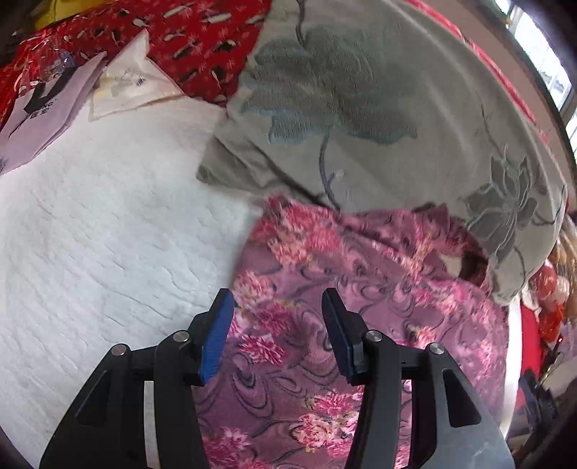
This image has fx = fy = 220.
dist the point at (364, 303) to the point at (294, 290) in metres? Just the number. 0.058
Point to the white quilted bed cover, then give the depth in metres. (108, 235), 0.139 m
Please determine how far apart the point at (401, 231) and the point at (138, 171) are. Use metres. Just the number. 0.255
